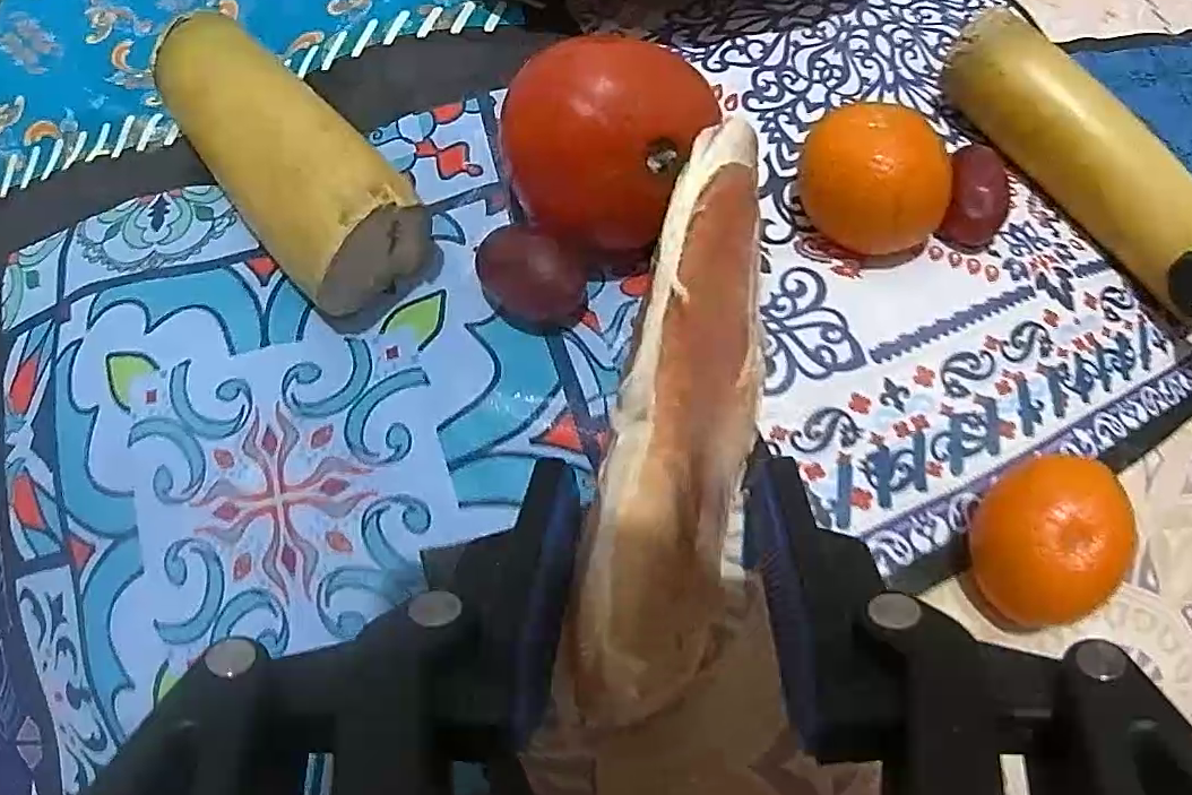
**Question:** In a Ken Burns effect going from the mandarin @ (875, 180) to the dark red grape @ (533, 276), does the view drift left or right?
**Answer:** Left.

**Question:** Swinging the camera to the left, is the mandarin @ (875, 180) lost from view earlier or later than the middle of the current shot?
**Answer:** Earlier.

